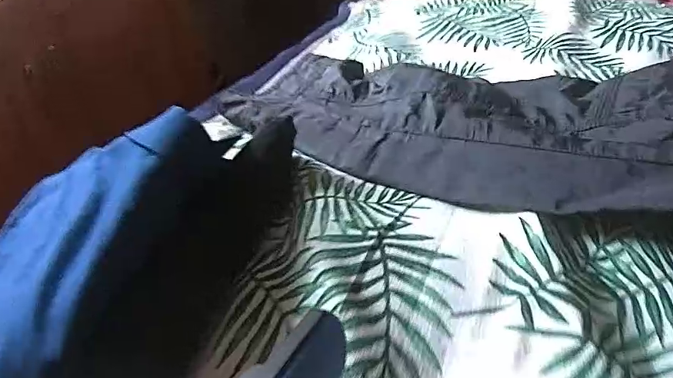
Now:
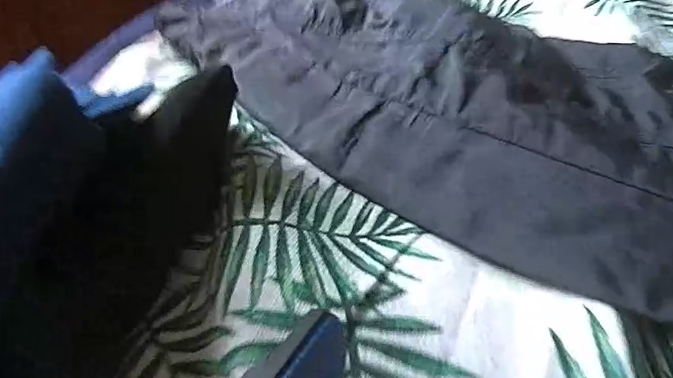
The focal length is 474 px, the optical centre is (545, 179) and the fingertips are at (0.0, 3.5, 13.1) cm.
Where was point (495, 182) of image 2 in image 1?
[461, 162]
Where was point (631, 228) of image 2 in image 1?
[545, 171]
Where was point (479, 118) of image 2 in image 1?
[448, 130]
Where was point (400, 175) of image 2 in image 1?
[404, 168]
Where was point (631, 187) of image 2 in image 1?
[542, 150]
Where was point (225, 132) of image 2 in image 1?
[291, 158]
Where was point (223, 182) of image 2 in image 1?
[294, 184]
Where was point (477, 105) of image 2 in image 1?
[446, 123]
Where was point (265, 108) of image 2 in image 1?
[312, 147]
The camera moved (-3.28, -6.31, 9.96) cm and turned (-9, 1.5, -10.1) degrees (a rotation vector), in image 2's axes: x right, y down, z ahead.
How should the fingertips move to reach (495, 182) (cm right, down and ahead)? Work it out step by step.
Same point in image 1: (461, 162)
Lens distortion: small
Without the rotation = (461, 162) rotated by (9, -1.5, 10.1) degrees = (457, 70)
Disparity in y = 70 - 182 = -112 px
Pixels from centre = 70 - 179 = -109 px
Depth = (focal length * move down - pixels from centre * move ahead) / disparity = (474 * (-6.31) - (-109) * 9.96) / (-112) = (-2990.94 - (-1085.64)) / (-112) = -1905.3 / (-112) = 17.0 cm
Right of the camera = (x - centre x) * depth / focal length = (495 - 545) * 17.0 / 474 = -1.8 cm
Down from the camera = (y - centre y) * depth / focal length = (182 - 179) * 17.0 / 474 = 0.1 cm
Offset = (right, down, depth) - fingertips = (-1.8, 0.1, 17.0) - (0.0, 3.5, 13.1) = (-1.8, -3.4, 3.9) cm
Would closing now pinch that exact spot? no
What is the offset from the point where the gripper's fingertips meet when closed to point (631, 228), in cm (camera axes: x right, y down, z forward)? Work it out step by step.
Same point in image 1: (545, 171)
Lens distortion: small
Without the rotation = (545, 171) rotated by (9, -1.5, 10.1) degrees = (541, 95)
Disparity in y = 95 - 228 = -133 px
Pixels from centre = 95 - 179 = -84 px
Depth = (focal length * move down - pixels from centre * move ahead) / disparity = (474 * (-6.31) - (-84) * 9.96) / (-133) = (-2990.94 - (-836.64)) / (-133) = -2154.3 / (-133) = 16.2 cm
Right of the camera = (x - centre x) * depth / focal length = (631 - 545) * 16.2 / 474 = 2.9 cm
Down from the camera = (y - centre y) * depth / focal length = (228 - 179) * 16.2 / 474 = 1.7 cm
Offset = (right, down, depth) - fingertips = (2.9, 1.7, 16.2) - (0.0, 3.5, 13.1) = (2.9, -1.8, 3.1) cm
Would closing now pinch that exact spot? no
